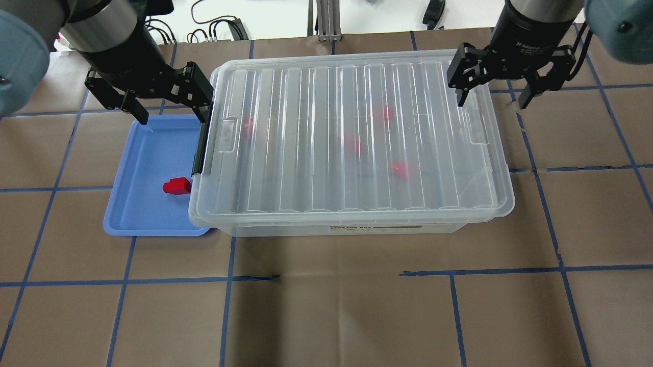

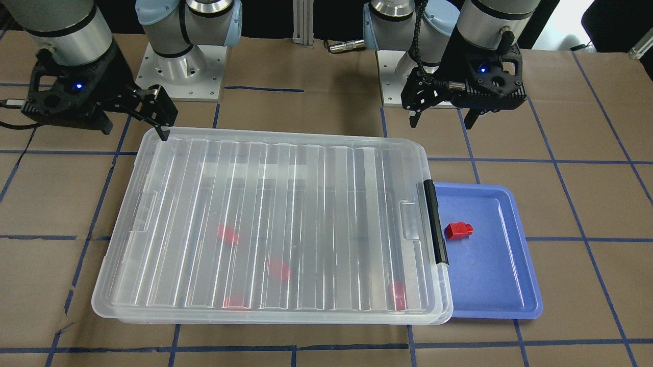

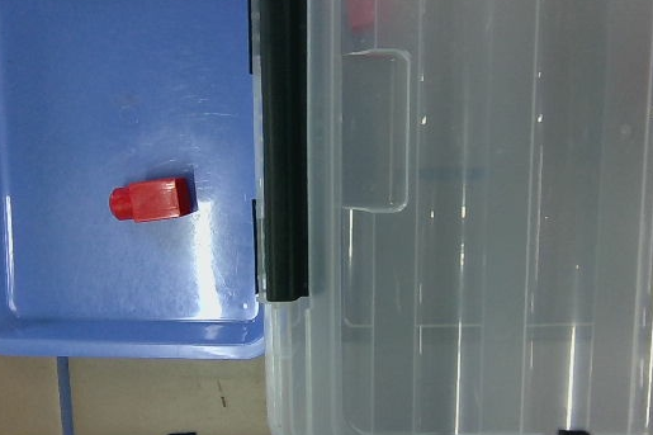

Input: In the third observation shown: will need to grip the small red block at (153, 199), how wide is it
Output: The real-world width of the small red block at (153, 199) is close to 0.032 m.
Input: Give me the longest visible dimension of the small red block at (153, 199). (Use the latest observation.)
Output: The overall length of the small red block at (153, 199) works out to 0.063 m.
